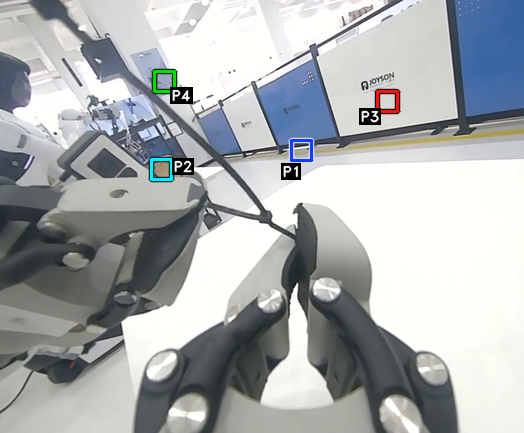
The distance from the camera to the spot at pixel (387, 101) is 2.4 metres.
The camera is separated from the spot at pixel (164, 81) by 5.0 metres.
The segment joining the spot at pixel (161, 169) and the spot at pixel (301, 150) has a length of 2.3 metres.
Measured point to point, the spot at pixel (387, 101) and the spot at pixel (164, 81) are 3.9 metres apart.
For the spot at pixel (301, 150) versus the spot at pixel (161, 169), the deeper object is the spot at pixel (301, 150).
